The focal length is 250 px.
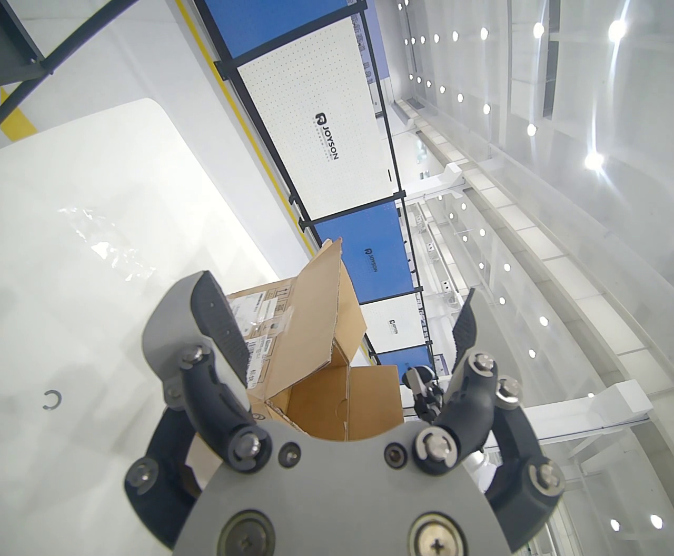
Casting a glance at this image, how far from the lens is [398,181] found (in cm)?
250.1

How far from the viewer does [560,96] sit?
402.7 cm

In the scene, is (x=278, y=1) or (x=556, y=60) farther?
(x=556, y=60)

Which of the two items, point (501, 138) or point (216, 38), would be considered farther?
point (501, 138)

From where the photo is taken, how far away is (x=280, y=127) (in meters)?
2.17

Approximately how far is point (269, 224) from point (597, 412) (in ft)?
20.72

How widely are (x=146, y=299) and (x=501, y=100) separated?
7297 mm

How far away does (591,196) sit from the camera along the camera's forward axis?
4.12 meters

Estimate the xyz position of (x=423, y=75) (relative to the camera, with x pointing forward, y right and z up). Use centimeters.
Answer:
(743.4, 239.2, 620.3)

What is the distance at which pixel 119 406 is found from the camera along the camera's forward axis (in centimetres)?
27.7

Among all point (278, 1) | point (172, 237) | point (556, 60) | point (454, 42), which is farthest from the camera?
point (454, 42)

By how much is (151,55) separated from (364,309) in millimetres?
3250

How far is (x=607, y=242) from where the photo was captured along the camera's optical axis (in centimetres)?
404.0

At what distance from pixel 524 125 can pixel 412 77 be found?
4285 millimetres

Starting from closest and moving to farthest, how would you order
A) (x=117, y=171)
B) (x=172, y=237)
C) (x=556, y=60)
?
(x=117, y=171), (x=172, y=237), (x=556, y=60)

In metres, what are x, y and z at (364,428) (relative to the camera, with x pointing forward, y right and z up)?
(0.522, 0.040, -0.317)

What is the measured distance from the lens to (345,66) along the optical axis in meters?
1.89

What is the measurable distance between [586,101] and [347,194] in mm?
4446

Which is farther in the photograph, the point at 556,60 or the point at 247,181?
the point at 556,60

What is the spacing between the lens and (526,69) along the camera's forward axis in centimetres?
436.9

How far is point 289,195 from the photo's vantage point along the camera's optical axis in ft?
8.60

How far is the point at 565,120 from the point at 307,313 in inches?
242.40

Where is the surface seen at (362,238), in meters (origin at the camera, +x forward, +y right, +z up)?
(2.914, 0.207, 0.458)
